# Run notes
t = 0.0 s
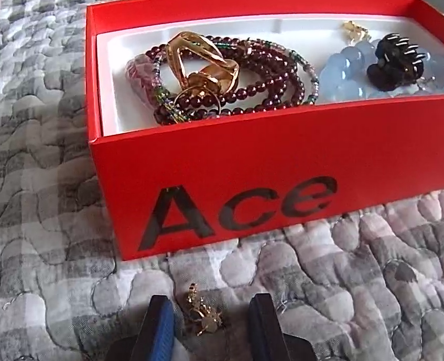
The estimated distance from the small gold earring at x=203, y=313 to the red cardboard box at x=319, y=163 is 6.2 centimetres.
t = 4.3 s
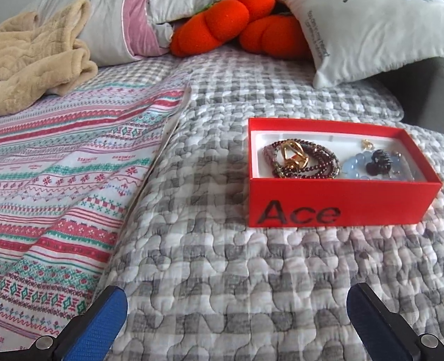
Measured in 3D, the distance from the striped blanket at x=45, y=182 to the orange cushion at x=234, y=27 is 60.2 centimetres.
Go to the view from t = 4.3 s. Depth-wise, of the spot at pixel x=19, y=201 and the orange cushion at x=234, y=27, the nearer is the spot at pixel x=19, y=201.
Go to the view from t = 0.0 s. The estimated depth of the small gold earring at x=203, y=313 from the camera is 12.1 centimetres.
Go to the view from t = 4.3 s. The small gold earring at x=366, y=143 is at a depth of 24.7 centimetres.
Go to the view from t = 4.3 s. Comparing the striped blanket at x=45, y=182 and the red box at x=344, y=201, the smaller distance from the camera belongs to the red box.
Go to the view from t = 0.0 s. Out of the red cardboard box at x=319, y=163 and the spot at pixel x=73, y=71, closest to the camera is the red cardboard box at x=319, y=163.
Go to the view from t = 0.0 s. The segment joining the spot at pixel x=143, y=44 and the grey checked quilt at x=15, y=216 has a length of 9.0 centimetres.
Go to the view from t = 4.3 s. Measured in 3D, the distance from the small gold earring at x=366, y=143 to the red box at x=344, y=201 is 9.3 centimetres.
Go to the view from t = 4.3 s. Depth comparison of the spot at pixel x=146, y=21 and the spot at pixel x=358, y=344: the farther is the spot at pixel x=146, y=21.
